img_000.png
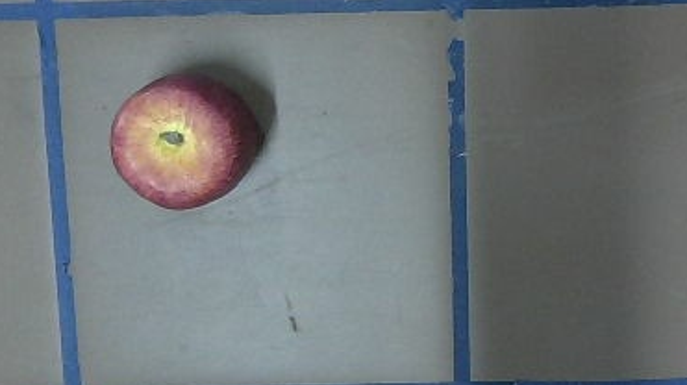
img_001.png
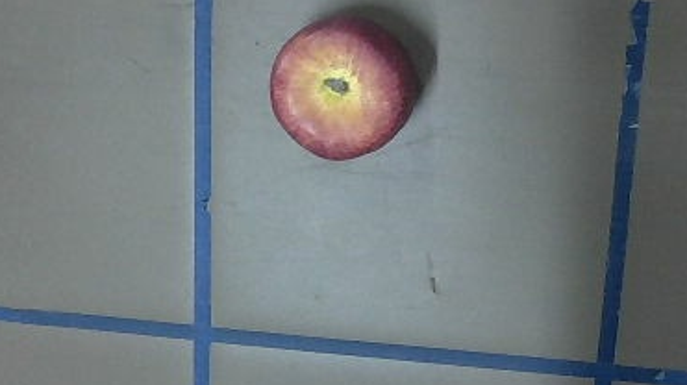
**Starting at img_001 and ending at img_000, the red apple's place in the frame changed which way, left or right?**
left

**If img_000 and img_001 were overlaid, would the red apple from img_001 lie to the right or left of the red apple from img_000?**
right

